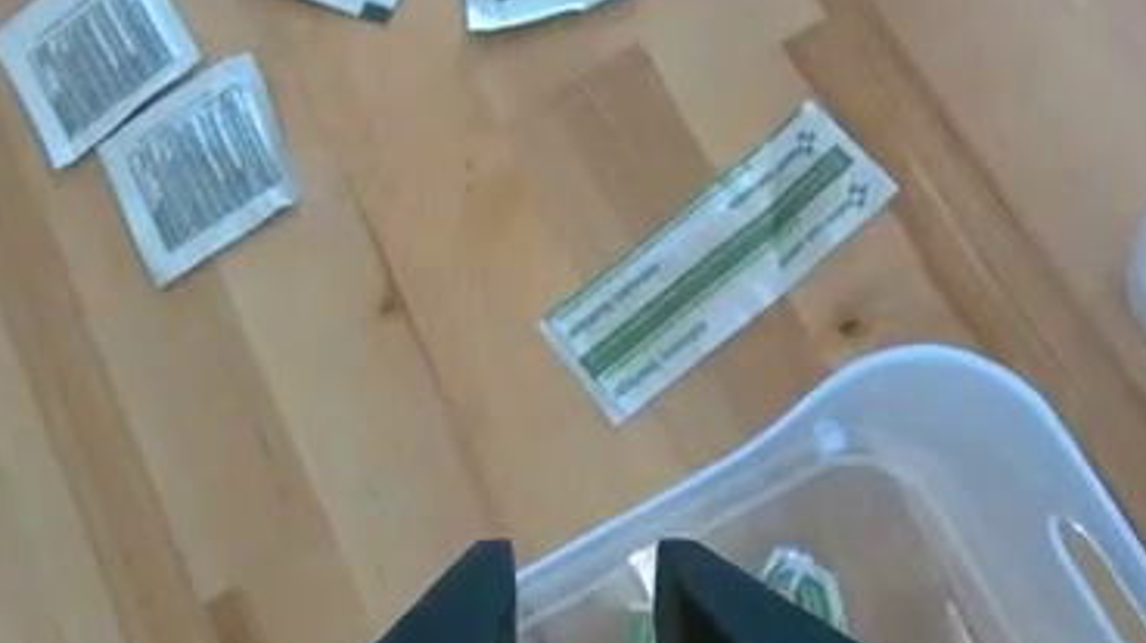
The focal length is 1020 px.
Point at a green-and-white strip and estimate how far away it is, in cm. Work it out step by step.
Pixel: (718, 262)
Edge pixels: (579, 376), (858, 147)
Size in pixels = √((858 − 579)² + (376 − 147)²) = 361 px
Real size ≈ 8.9 cm
Depth = focal length × real size ÷ size in pixels = 1020 × 8.9 ÷ 361 = 25.1 cm
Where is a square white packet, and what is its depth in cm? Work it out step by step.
Pixel: (200, 175)
Edge pixels: (124, 216), (275, 122)
Size in pixels = √((275 − 124)² + (216 − 122)²) = 178 px
Real size ≈ 5.3 cm
Depth = focal length × real size ÷ size in pixels = 1020 × 5.3 ÷ 178 = 30.4 cm
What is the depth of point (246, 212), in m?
0.29
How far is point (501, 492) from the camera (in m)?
0.26
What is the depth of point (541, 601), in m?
0.26
